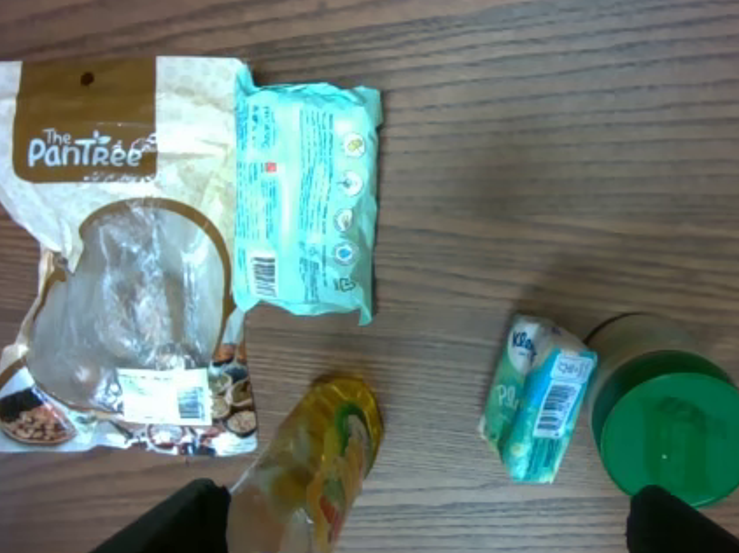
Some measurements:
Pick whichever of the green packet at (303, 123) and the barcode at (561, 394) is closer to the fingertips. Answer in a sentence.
Of the two candidates, the green packet at (303, 123) and the barcode at (561, 394), the one nearest the TCP is the barcode.
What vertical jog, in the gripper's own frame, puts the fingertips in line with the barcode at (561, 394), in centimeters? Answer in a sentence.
The up/down move of the end effector in its own frame that lines it up with the barcode at (561, 394) is 8.2cm down.
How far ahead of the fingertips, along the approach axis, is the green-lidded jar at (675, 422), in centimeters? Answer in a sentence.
Along where the gripper points, the separation between its tips and the green-lidded jar at (675, 422) is 12.1cm.
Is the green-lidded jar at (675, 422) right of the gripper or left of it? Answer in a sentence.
With respect to the fingers, the green-lidded jar at (675, 422) is located on the right.
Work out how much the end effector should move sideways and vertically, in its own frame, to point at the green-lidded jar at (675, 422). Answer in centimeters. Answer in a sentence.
To center the green-lidded jar at (675, 422) on the tool axis, the gripper moves 9.5cm to the right and 7.0cm down.
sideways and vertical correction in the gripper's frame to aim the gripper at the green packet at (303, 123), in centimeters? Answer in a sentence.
To center the green packet at (303, 123) on the tool axis, the gripper moves 6.7cm to the left and 3.7cm up.
